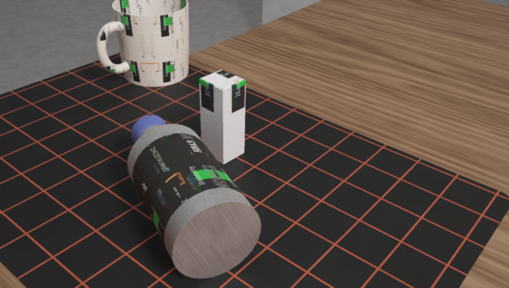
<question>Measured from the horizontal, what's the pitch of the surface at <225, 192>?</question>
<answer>Approx. 19°.</answer>
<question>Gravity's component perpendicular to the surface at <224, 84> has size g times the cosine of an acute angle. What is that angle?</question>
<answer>Approx. 1°.</answer>
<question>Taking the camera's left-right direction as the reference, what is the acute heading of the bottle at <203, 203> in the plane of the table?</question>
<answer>Approx. 63°.</answer>
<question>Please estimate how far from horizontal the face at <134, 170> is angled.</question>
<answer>Approx. 74°.</answer>
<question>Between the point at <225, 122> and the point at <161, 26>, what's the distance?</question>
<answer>Approx. 0.161 metres.</answer>
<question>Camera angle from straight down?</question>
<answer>Approx. 57°.</answer>
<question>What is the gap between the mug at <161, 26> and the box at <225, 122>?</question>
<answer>Approx. 0.125 metres.</answer>
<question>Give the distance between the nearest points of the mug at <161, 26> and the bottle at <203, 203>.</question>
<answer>Approx. 0.135 metres.</answer>
